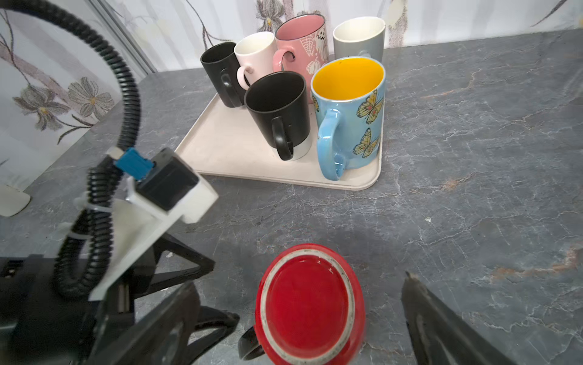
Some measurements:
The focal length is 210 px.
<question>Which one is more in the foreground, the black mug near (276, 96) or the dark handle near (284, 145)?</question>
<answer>The dark handle</answer>
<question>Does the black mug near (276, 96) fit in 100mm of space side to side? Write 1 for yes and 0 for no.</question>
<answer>1</answer>
